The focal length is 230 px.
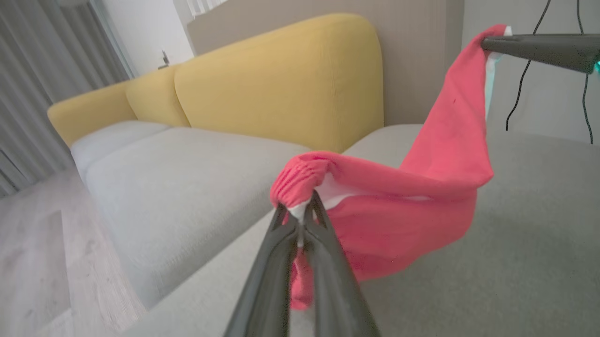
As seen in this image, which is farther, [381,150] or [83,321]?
[83,321]

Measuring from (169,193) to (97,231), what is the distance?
1.011m

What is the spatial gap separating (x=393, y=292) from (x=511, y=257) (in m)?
0.141

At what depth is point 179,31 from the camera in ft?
4.983

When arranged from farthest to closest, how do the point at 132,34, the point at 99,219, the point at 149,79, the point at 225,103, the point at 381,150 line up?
the point at 132,34 > the point at 149,79 > the point at 99,219 > the point at 225,103 > the point at 381,150

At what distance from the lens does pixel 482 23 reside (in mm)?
757

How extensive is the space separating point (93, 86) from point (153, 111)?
1.665m

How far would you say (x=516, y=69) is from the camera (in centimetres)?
76.5

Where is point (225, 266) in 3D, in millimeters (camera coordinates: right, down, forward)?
(-111, 129, 334)

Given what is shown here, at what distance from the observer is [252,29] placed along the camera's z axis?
1.115 meters

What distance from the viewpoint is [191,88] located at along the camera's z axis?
3.836ft

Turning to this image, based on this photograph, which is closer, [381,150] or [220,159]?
[381,150]

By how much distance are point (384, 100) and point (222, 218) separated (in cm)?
70.9

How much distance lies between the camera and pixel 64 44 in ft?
7.564

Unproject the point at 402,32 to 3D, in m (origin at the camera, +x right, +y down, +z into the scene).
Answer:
(0.322, -0.466, 0.715)

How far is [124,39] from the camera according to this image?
2.241m

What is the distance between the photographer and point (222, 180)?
59.4 centimetres

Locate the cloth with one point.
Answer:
(413, 201)
